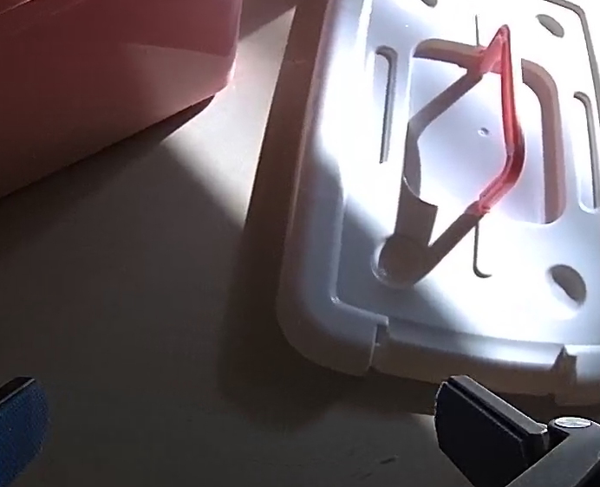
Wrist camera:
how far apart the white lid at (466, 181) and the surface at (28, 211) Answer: It's about 23.3 cm.
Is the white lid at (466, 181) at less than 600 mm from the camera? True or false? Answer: true
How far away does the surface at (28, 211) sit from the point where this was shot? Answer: Roughly 32.4 cm from the viewpoint.
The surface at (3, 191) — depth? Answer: It's about 31.6 cm away.
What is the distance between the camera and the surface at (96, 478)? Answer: 27.2 cm or so.
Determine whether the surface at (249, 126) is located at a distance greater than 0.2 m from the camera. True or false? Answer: true
